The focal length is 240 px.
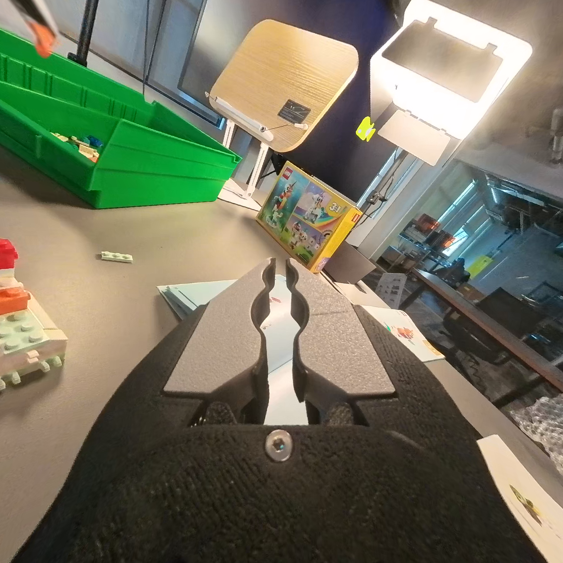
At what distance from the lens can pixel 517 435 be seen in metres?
0.37

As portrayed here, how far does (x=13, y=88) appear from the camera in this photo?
0.948 feet

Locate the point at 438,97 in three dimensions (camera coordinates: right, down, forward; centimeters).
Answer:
(32.1, -37.6, 48.2)

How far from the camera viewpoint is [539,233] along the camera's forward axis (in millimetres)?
4652

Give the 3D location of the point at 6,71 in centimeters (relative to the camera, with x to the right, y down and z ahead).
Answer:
(-32.6, -24.8, 28.0)

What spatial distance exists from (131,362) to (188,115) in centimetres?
303.6

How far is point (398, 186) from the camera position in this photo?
489.3 cm

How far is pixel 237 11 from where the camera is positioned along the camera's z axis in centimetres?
109.7

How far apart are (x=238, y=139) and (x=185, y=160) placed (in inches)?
106.82

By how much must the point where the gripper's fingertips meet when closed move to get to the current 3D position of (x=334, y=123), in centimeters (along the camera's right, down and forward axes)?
(36.8, -108.2, 148.9)

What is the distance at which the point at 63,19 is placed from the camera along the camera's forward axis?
5.677 ft

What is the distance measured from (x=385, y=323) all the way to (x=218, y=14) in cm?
152.1

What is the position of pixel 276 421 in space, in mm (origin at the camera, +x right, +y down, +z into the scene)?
(-4, 103, 174)

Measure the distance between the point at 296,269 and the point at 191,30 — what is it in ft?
10.09

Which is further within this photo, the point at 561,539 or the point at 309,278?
the point at 561,539

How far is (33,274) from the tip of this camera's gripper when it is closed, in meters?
0.18

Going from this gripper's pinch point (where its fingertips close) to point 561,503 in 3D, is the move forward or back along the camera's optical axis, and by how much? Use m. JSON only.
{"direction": "forward", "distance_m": 0.131}

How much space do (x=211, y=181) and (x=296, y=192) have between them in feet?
0.53

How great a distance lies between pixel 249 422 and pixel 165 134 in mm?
305

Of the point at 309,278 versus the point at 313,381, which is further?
the point at 309,278

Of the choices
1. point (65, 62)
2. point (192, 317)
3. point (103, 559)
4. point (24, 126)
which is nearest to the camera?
point (103, 559)

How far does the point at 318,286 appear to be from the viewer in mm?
108

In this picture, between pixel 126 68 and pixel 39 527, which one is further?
pixel 126 68

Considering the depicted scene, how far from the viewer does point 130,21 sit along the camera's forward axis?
1.89 m

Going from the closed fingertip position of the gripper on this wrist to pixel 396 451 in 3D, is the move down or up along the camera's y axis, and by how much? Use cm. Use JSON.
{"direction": "down", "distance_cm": 4.9}

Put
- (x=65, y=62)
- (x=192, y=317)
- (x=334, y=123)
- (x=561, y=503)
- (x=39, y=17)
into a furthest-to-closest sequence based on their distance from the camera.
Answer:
(x=334, y=123) > (x=65, y=62) > (x=561, y=503) > (x=39, y=17) > (x=192, y=317)

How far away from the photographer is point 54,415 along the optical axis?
4.61 inches
